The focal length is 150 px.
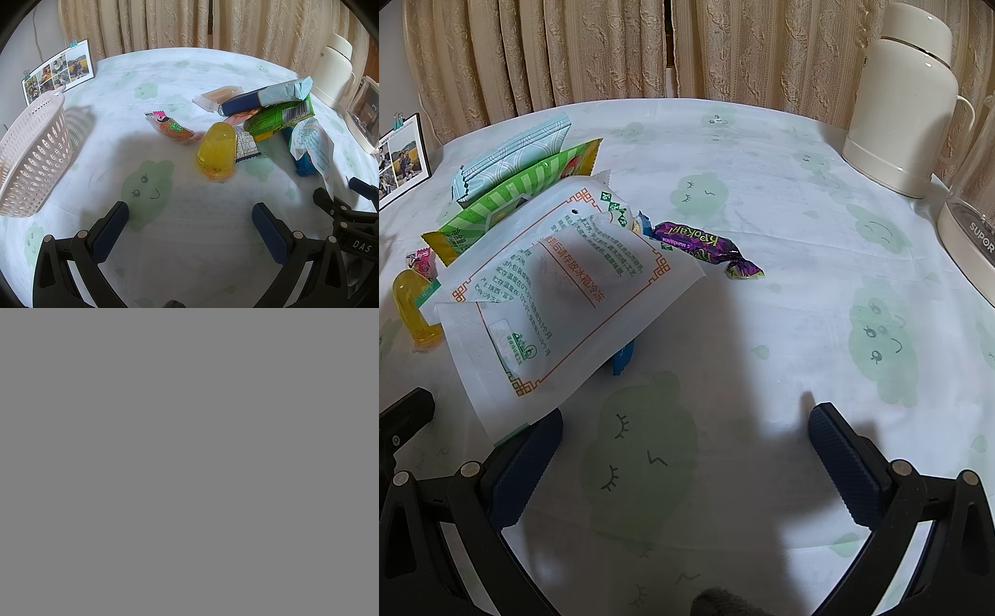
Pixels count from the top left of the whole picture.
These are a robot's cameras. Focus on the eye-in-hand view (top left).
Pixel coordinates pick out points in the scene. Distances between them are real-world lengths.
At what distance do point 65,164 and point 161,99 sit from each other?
0.16m

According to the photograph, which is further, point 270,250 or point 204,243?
point 204,243

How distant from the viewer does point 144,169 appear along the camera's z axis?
0.13 m

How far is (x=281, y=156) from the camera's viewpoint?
0.14 meters

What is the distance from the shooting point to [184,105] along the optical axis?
196 millimetres

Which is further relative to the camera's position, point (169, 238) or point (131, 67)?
point (131, 67)

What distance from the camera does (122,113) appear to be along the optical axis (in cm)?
19.0

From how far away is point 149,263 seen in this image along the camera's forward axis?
8.5 cm

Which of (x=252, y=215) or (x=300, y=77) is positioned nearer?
(x=252, y=215)

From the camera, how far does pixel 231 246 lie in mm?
94

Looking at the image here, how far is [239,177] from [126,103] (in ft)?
0.65

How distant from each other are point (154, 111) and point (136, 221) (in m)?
0.12

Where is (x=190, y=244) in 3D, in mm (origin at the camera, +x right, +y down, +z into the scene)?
(0, 61, 96)

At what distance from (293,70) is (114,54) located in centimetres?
113.4

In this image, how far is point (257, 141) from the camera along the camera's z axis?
13.7 cm

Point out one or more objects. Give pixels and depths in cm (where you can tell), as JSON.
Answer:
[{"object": "table", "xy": [190, 249], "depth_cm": 9.3}, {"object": "small orange snack packet", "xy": [173, 128], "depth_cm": 14.6}, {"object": "patterned wrapper", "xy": [245, 145], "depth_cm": 13.6}, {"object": "white perforated basket", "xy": [31, 154]}, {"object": "yellow jelly cup", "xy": [216, 151], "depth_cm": 11.3}, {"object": "green pack", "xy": [281, 117], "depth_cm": 11.5}]

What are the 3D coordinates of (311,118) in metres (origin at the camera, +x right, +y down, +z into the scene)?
(0.135, -0.047, 0.116)

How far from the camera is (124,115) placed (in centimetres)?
18.6
